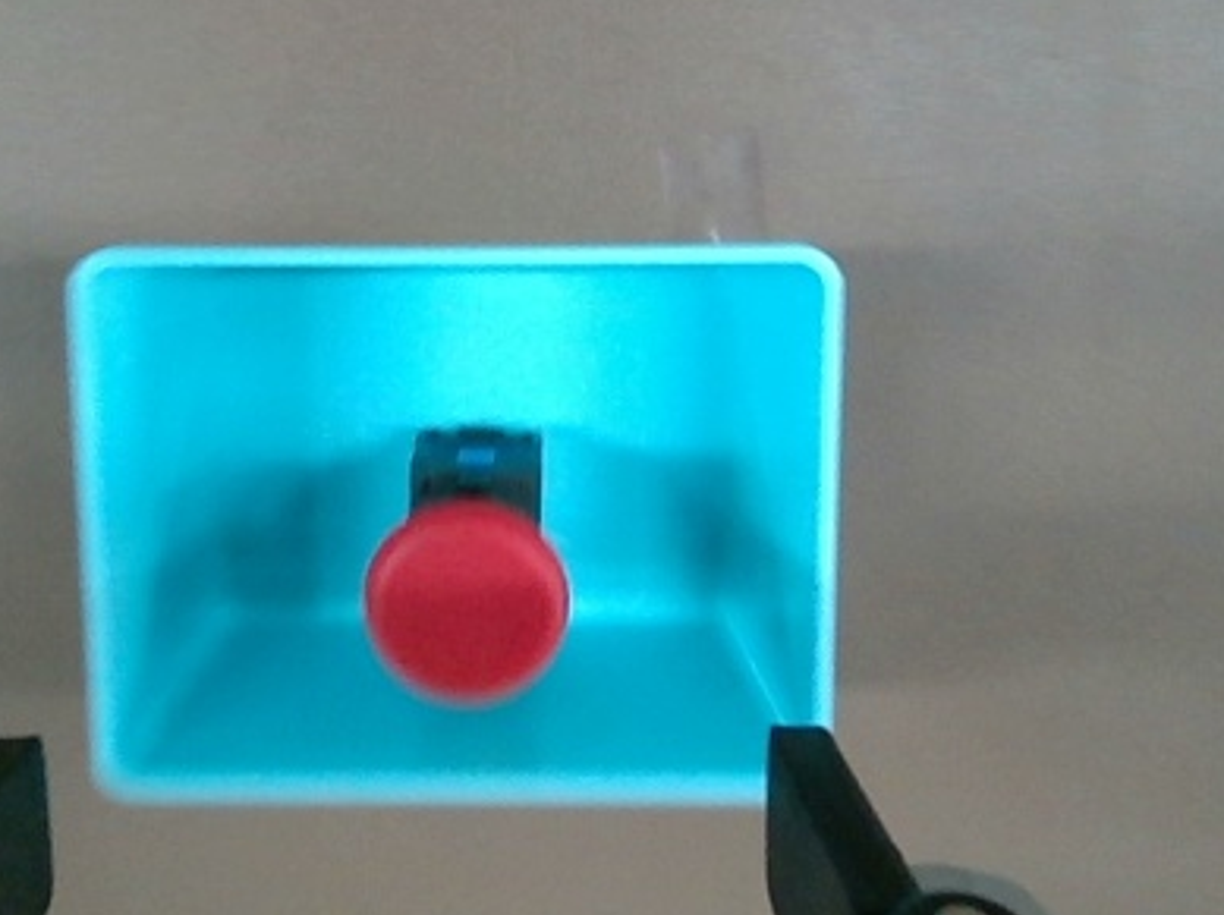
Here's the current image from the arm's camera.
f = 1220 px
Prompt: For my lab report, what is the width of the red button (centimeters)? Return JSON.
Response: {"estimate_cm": 3.6}

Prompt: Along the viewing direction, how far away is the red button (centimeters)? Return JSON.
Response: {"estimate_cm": 21.7}

